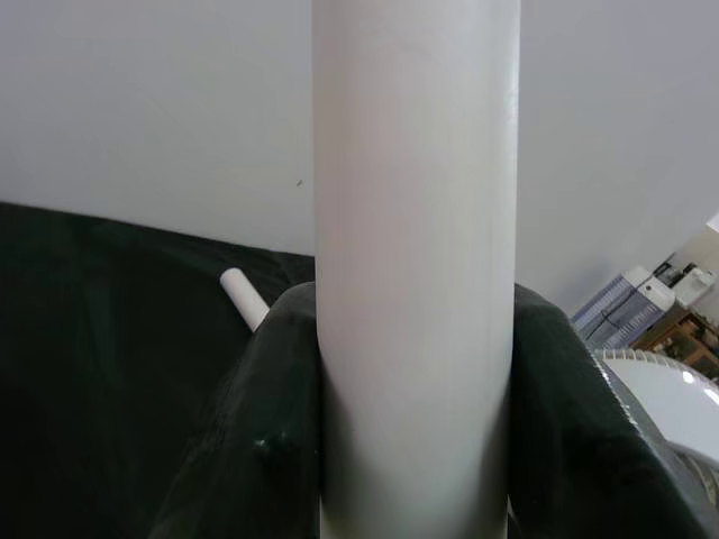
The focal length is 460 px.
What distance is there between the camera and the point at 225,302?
546 millimetres

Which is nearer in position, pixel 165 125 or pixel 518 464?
pixel 518 464

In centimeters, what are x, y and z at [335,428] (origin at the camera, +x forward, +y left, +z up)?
(6.7, 0.4, -2.3)

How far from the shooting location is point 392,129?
60 millimetres

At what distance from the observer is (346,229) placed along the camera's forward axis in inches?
2.50

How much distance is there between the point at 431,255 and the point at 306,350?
0.073 ft

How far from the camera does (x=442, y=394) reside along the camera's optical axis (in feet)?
0.204

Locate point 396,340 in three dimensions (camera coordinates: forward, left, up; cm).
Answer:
(6.2, -0.4, -1.0)

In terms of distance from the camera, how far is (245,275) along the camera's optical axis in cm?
56.8

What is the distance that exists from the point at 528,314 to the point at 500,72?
36 millimetres

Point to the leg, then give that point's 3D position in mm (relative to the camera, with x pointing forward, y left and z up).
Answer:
(416, 282), at (61, -7, -2)

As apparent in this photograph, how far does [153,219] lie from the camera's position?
0.502 metres

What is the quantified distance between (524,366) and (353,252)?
2.9cm

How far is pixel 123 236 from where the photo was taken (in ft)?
1.681

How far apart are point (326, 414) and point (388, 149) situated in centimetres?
3.9

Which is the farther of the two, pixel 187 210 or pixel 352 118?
pixel 187 210

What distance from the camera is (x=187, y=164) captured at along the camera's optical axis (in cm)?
47.7
